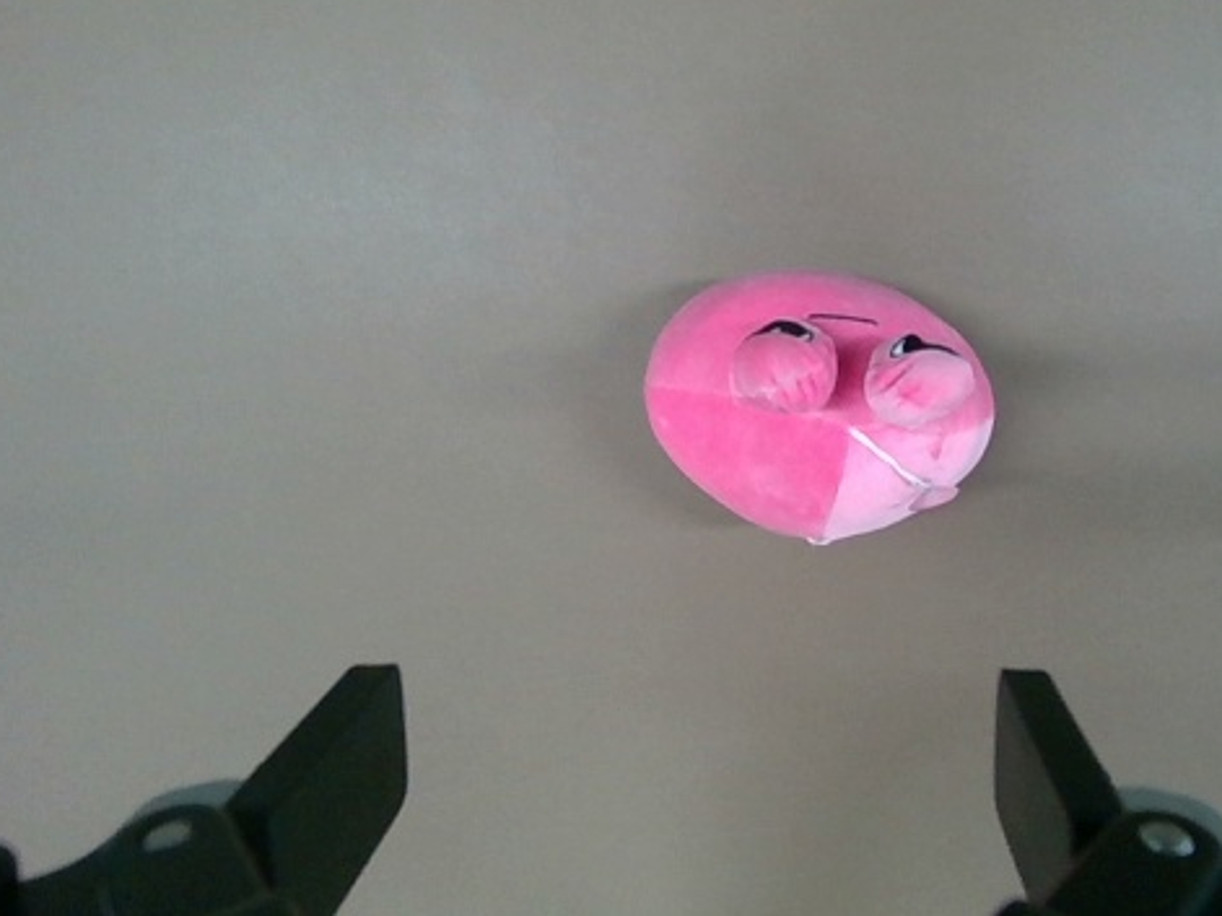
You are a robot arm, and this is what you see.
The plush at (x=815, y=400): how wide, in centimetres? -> 18.2 centimetres.
